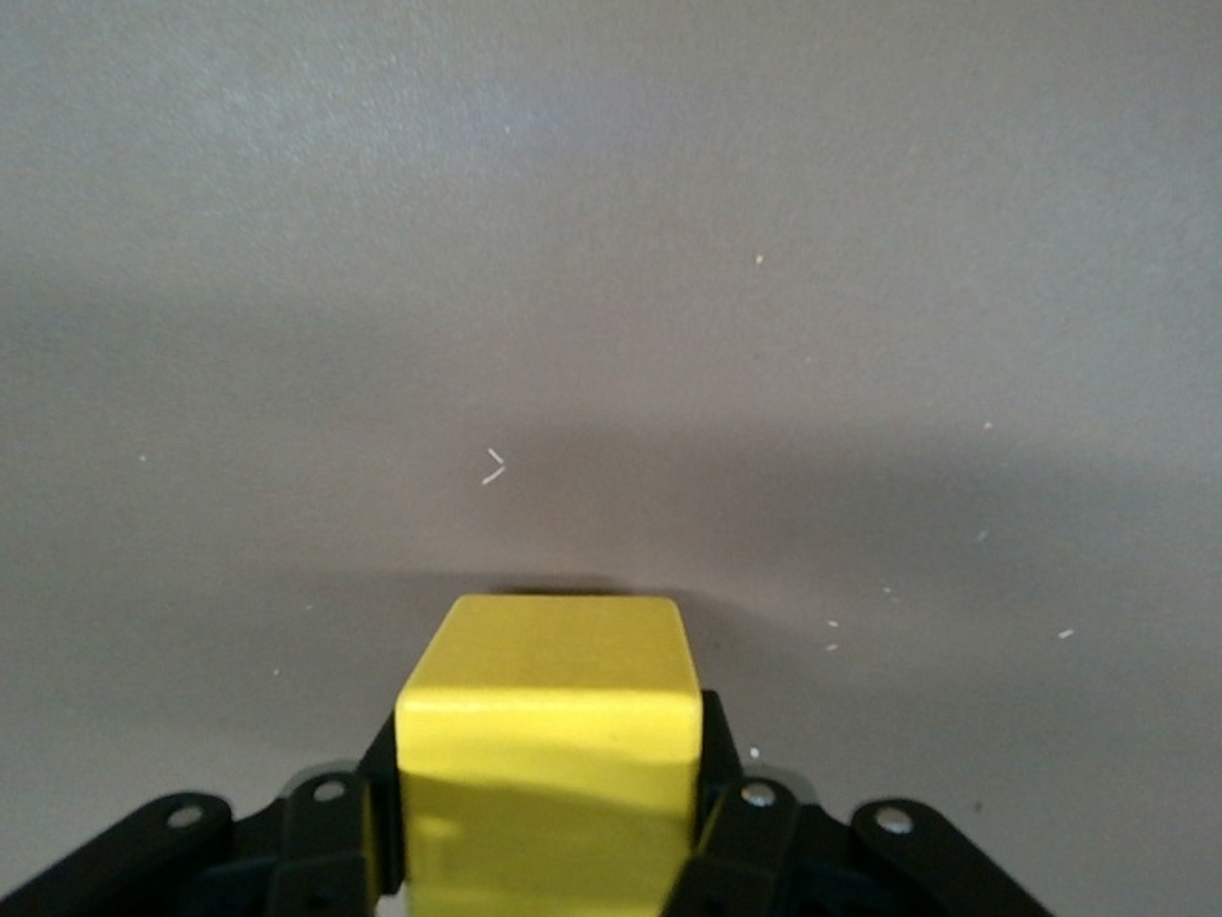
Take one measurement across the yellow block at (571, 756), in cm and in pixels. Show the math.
True size: about 4.8 cm
Edges: (400, 756), (697, 756)
Size in the image = 697 - 400 = 297 px
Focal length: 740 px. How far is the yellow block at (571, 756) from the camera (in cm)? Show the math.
Depth = focal length * true size / size in the image = 740 * 4.8 / 297 = 12.0 cm
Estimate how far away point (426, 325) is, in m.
0.17
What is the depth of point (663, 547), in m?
0.18
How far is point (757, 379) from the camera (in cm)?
16.8
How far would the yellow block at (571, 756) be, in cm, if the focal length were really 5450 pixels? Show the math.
Depth = focal length * true size / size in the image = 5450 * 4.8 / 297 = 88.1 cm
